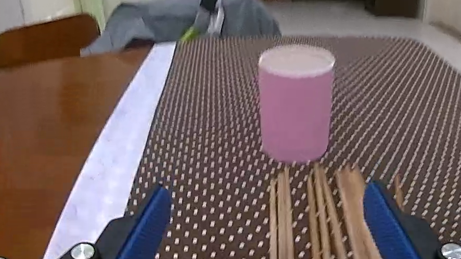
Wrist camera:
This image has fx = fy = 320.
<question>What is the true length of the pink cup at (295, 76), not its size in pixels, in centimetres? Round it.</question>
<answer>My estimate is 13 centimetres.</answer>
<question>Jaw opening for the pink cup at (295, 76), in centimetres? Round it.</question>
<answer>7 centimetres, roughly.</answer>
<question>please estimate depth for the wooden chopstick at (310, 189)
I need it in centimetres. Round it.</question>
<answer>It's 30 centimetres away.</answer>
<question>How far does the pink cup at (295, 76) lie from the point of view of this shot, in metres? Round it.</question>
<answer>Estimated at 0.29 metres.</answer>
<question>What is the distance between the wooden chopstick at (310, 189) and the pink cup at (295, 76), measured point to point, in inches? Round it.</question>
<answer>Looks like 4 inches.</answer>
